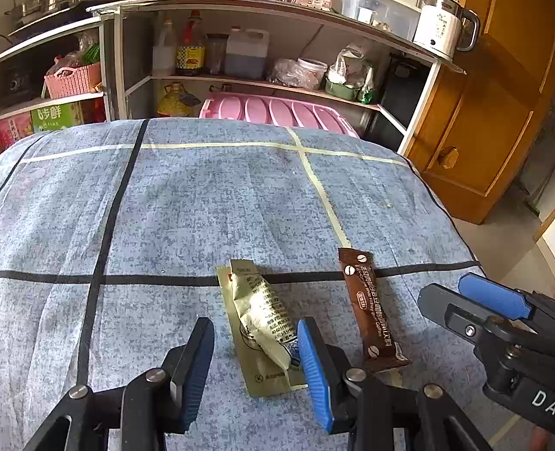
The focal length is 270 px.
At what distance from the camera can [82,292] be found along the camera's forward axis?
121 mm

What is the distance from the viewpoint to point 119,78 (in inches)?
25.25

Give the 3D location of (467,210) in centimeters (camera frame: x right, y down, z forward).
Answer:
(109.9, -12.2, 125.0)

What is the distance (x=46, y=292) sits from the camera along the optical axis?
0.11 m

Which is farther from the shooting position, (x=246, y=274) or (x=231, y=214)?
(x=231, y=214)

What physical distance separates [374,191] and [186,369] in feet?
0.77

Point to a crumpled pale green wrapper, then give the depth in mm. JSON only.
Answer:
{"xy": [259, 316], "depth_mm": 127}

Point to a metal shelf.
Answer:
[283,9]

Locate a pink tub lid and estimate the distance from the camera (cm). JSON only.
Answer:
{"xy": [283, 115], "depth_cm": 88.0}

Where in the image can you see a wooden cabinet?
(491, 104)

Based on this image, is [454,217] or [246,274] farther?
[454,217]

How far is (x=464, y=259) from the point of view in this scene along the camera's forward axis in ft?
0.70

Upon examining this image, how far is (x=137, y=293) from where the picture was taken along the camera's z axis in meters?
0.13

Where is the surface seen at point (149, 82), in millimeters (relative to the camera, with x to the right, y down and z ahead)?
(-525, -629, 925)

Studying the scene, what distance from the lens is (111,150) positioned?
22.2cm

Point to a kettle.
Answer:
[441, 24]

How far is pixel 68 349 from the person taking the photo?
0.312 feet

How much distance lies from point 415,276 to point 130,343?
0.645ft

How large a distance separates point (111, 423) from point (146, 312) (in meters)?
0.08

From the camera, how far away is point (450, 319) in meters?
0.10

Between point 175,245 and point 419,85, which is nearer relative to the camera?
point 175,245

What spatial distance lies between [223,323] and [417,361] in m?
0.12

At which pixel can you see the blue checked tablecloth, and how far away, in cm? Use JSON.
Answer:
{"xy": [175, 212], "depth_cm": 18.1}
